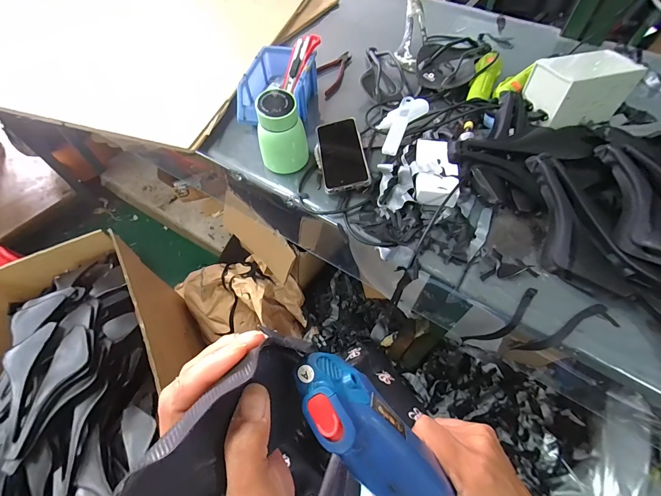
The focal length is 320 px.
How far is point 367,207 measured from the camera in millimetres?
532

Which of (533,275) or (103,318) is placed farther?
(103,318)

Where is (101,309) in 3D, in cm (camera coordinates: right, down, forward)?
(-53.0, 14.2, 73.7)

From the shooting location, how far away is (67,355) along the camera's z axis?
629 mm

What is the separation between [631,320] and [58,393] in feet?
3.133

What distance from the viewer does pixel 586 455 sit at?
89.6 cm

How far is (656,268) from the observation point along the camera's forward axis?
0.424 meters

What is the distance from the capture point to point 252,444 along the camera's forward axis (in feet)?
0.491

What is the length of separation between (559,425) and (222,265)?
1.153 metres

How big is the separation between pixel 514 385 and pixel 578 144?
786 mm

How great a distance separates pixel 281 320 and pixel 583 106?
95.2cm

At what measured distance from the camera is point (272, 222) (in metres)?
0.894

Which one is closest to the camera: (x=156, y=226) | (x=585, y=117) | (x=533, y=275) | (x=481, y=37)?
(x=533, y=275)

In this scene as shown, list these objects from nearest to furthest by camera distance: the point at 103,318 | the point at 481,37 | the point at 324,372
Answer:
1. the point at 324,372
2. the point at 103,318
3. the point at 481,37

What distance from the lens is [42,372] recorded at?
0.618 m

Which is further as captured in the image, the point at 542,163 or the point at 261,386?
the point at 542,163

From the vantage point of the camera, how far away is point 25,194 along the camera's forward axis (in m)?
1.540

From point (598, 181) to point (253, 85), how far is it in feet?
2.081

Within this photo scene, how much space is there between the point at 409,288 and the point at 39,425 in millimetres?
888

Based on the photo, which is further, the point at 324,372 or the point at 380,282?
the point at 380,282

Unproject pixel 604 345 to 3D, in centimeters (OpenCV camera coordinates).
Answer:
(36.0, 12.8, 41.7)

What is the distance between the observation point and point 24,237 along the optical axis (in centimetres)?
143.7

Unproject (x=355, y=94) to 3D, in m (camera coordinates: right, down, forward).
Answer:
(0.058, -0.362, 0.747)
